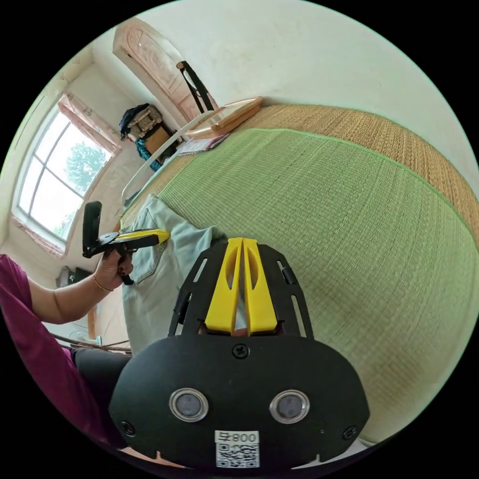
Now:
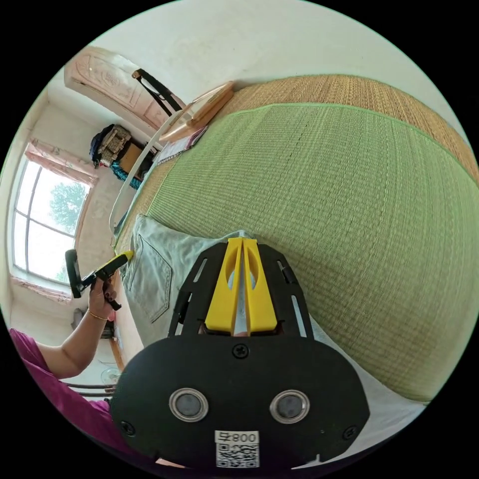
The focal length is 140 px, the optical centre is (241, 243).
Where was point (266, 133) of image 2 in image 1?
[268, 154]
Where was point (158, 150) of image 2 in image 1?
[183, 141]
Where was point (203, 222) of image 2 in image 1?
[200, 213]
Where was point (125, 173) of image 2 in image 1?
[148, 153]
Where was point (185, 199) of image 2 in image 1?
[192, 192]
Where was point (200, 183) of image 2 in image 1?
[207, 183]
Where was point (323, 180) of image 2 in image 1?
[294, 200]
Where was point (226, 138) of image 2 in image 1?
[239, 150]
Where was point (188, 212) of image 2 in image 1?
[191, 203]
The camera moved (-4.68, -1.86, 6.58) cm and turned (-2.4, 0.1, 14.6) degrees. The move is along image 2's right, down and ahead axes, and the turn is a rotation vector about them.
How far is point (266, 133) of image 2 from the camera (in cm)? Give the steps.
Match in image 1: (268, 154)
Lens distortion: too large to triangulate
Estimated depth ~ 25.3 cm
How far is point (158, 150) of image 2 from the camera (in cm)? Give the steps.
Match in image 1: (183, 141)
Lens distortion: too large to triangulate
Estimated depth ~ 153.6 cm
